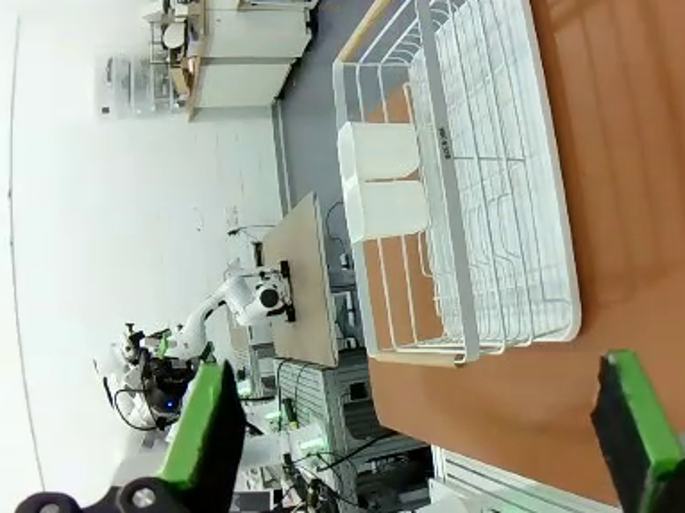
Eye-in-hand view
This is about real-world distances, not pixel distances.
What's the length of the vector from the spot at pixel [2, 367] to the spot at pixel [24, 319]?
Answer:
About 31.0 cm
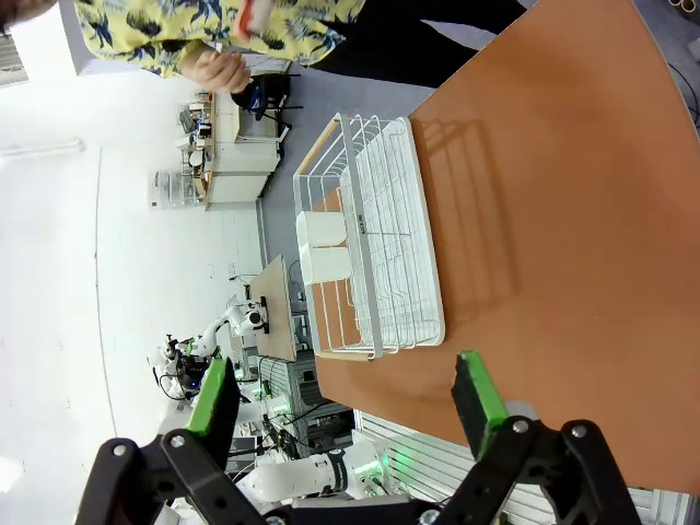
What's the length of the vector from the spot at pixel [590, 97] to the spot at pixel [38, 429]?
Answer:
About 418.6 cm
